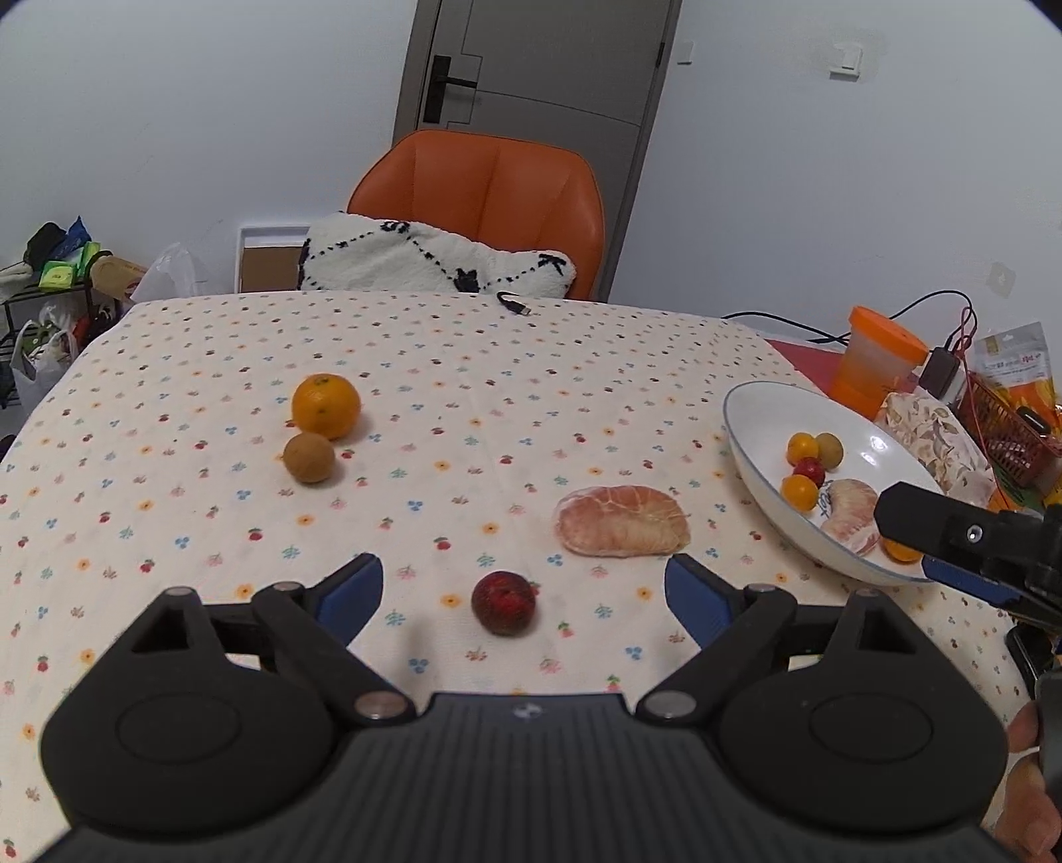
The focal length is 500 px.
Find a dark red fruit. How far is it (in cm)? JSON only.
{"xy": [503, 597], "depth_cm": 17.3}
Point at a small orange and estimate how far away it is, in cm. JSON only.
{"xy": [326, 403], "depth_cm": 23.5}
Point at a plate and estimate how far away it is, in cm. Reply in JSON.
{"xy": [764, 415], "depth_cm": 32.7}
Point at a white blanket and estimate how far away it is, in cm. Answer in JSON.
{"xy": [348, 253], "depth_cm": 69.7}
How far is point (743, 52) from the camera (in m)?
0.955
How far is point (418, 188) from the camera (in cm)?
77.9
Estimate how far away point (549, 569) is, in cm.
21.2
